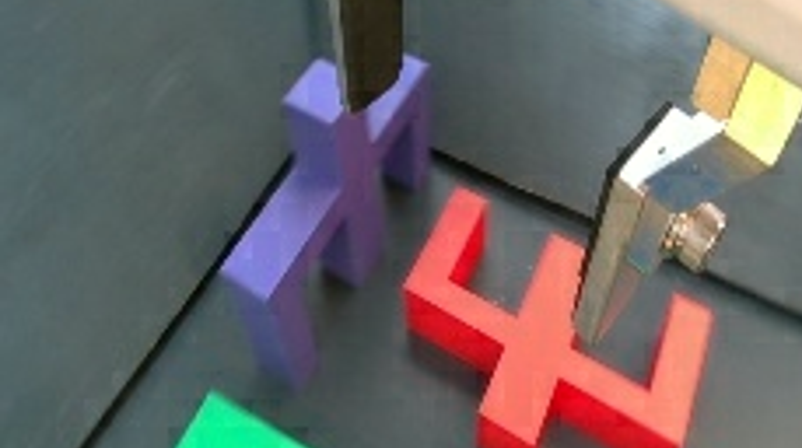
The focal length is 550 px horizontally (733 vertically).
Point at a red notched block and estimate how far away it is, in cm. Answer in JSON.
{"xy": [534, 362], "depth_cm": 28.3}
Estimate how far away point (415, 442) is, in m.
0.30
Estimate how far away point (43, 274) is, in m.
0.28
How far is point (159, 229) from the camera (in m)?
0.33
